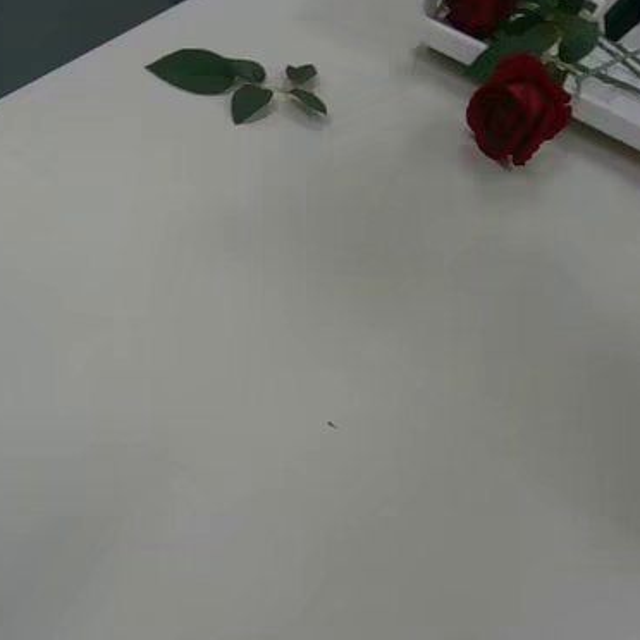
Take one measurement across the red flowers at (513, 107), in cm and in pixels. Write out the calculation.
Physical size ≈ 7.5 cm
Edges: (488, 79), (544, 142)
Size in the image = √((544 − 488)² + (142 − 79)²) = 84 px
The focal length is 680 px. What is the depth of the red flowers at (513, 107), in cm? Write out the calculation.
Distance = focal length × physical size / size in the image = 680 × 7.5 / 84 = 60.7 cm
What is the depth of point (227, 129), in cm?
56.6
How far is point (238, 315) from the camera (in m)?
0.46
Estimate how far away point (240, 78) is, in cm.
60.3
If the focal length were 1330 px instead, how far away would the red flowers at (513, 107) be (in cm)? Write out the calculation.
Distance = focal length × physical size / size in the image = 1330 × 7.5 / 84 = 118.8 cm
